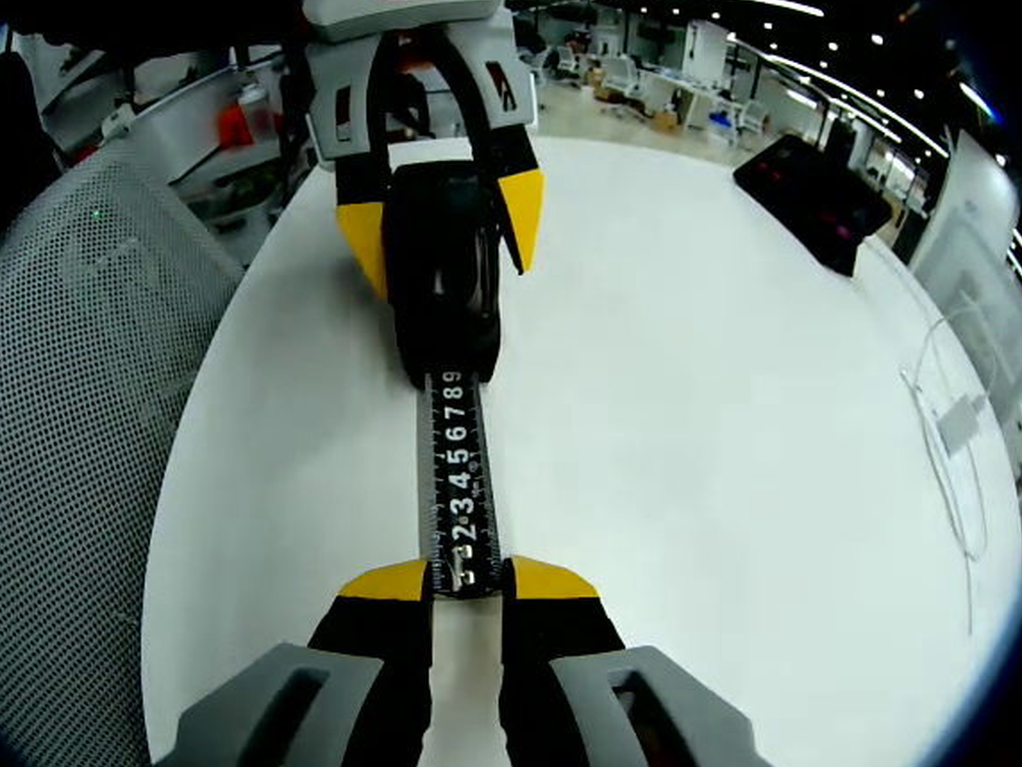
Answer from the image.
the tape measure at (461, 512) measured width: 21 millimeters.
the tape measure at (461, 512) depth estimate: 126 millimeters.
